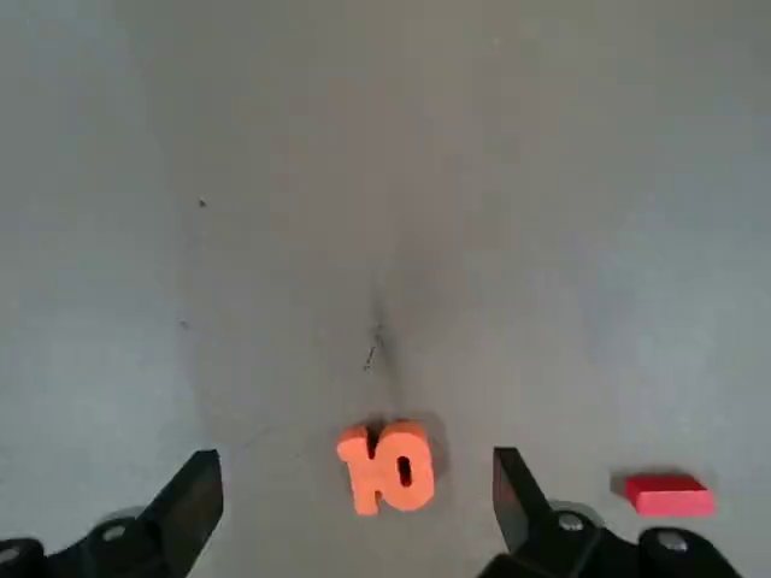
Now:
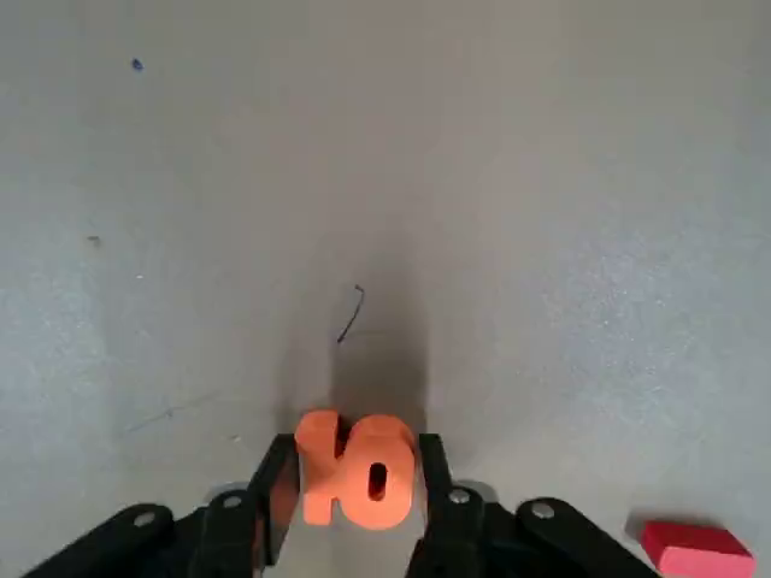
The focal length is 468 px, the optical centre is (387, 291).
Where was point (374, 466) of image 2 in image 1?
[399, 460]
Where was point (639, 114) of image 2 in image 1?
[546, 177]
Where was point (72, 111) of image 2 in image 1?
[161, 238]
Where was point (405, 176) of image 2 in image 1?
[392, 245]
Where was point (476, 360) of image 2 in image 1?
[466, 369]
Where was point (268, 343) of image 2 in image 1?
[312, 379]
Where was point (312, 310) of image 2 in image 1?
[341, 349]
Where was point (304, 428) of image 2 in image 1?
[343, 440]
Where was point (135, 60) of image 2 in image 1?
[199, 199]
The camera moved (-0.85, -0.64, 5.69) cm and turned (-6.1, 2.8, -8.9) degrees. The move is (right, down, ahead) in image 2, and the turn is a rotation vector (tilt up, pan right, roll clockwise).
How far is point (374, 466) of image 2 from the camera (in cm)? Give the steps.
In image 1: (399, 460)
Lens distortion: small
Corrected for the turn = (399, 460) rotated by (6.1, -2.8, 8.9) degrees = (354, 404)
Disparity in y = 404 − 466 = -62 px
Pixels from centre = 404 − 291 = 113 px
Depth = (focal length × move down − pixels from centre × move ahead) / disparity = (468 × (-0.64) − 113 × 5.69) / (-62) = (-299.52 − 642.97) / (-62) = -942.49 / (-62) = 15.2 cm
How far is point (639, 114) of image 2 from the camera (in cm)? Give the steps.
In image 1: (546, 177)
Lens distortion: small
Corrected for the turn = (546, 177) rotated by (6.1, -2.8, 8.9) degrees = (545, 150)
Disparity in x = 545 − 639 = -94 px
Pixels from centre = 545 − 387 = 158 px
Depth = (focal length × move right − pixels from centre × move ahead) / disparity = (468 × (-0.85) − 158 × 5.69) / (-94) = (-397.8 − 899.02) / (-94) = -1296.82 / (-94) = 13.8 cm
